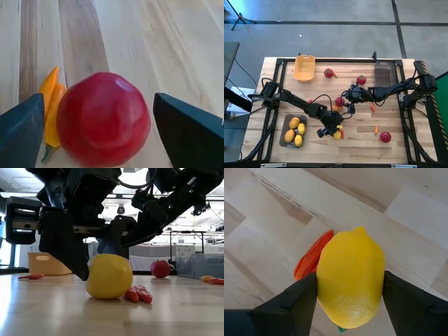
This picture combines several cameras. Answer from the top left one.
Teleop here, how wide is the red fruit at pixel [104, 120] so I can set the jaws?
1) 6.3 cm
2) 4.1 cm
3) 9.8 cm
Answer: 1)
